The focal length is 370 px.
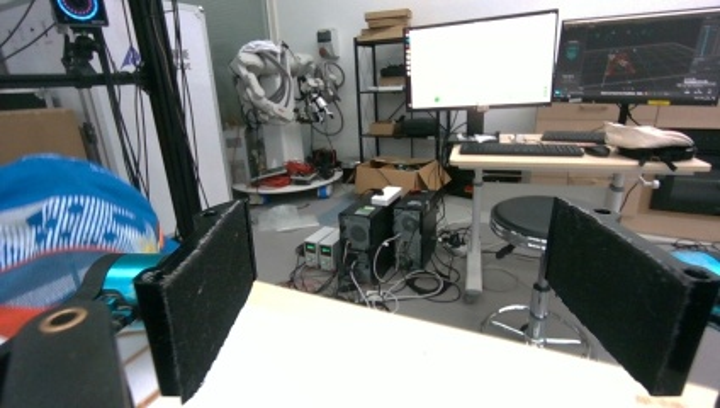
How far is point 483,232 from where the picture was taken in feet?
7.460

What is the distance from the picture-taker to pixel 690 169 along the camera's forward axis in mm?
1154

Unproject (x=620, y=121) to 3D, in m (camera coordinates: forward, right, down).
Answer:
(1.576, 1.121, -0.352)

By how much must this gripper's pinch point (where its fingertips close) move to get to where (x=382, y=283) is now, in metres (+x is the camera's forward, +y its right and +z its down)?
(1.694, 0.103, 0.382)

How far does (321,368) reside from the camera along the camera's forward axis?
1.378ft

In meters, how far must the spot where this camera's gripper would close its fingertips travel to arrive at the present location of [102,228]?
0.314

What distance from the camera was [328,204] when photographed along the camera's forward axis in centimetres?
299.2

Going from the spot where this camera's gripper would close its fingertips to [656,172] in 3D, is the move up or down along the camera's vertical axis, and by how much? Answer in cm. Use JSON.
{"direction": "up", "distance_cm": 10.7}

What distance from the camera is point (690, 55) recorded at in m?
1.318

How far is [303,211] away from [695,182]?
2.461 meters

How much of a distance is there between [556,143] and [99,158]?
2164mm

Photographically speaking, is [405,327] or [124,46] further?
[124,46]

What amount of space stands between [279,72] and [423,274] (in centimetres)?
210.9

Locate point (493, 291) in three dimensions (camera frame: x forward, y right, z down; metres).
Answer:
(1.687, 0.610, 0.403)

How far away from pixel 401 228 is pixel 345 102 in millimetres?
2111

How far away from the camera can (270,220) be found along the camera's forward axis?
106.47 inches

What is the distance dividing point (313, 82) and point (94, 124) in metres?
1.848

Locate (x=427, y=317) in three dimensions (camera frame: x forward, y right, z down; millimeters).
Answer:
(1544, 281, 475)

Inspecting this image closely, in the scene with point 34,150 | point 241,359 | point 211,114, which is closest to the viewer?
point 241,359

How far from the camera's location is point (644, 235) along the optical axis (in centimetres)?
222.6

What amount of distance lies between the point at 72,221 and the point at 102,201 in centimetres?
3.1

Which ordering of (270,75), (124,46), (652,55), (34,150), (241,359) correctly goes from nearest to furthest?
1. (241,359)
2. (652,55)
3. (34,150)
4. (124,46)
5. (270,75)

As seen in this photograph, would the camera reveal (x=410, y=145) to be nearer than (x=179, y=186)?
No

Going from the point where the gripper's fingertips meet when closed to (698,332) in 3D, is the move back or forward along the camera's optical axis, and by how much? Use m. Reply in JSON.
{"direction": "back", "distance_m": 0.050}

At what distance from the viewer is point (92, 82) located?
1.197 m

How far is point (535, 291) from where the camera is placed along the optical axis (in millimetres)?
1142

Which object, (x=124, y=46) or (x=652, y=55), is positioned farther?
(x=124, y=46)
